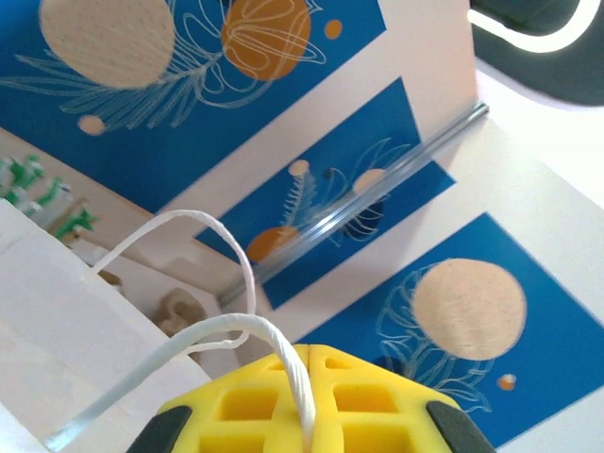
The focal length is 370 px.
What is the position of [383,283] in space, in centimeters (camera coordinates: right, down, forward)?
(20.8, 14.7, 95.2)

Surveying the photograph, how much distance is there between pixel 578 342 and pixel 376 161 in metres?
0.60

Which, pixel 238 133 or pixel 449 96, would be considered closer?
pixel 238 133

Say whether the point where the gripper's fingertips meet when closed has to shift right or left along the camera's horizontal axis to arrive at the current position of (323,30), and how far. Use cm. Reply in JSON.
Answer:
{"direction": "right", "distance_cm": 3.6}

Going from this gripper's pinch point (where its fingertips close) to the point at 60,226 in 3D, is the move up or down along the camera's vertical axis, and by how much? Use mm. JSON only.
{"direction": "up", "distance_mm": 34}

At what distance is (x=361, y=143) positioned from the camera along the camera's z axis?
3.027 ft

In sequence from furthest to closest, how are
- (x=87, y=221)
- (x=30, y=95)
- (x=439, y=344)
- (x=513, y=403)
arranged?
(x=439, y=344) > (x=513, y=403) > (x=30, y=95) > (x=87, y=221)

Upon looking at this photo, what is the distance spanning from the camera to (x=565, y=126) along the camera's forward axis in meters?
2.31

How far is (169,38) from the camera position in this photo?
56.7 centimetres

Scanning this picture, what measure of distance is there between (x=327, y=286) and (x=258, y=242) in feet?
0.74

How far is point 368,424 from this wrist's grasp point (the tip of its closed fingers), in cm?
3.6

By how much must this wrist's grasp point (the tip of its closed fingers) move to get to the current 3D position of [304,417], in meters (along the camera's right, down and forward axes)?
(-0.001, -0.004, -0.034)

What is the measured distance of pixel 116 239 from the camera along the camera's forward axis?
80.2cm

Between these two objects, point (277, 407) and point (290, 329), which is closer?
point (277, 407)

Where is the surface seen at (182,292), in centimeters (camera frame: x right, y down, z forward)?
(-25.5, 14.0, 78.7)

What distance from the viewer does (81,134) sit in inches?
24.13

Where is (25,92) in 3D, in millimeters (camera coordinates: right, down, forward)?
(-404, -194, 536)

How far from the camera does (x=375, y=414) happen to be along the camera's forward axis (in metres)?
0.06

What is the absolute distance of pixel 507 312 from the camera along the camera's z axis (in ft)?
2.63

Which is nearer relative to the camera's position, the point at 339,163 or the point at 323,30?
the point at 323,30

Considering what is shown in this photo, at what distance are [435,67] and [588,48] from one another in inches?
77.25

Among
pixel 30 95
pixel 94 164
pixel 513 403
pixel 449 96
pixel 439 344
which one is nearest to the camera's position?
pixel 30 95

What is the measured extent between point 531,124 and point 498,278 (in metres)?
2.07

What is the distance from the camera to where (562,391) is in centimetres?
70.8

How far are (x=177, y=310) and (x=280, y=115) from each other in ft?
1.49

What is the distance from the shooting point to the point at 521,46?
217.0 centimetres

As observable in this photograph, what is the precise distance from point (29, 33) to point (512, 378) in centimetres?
101.1
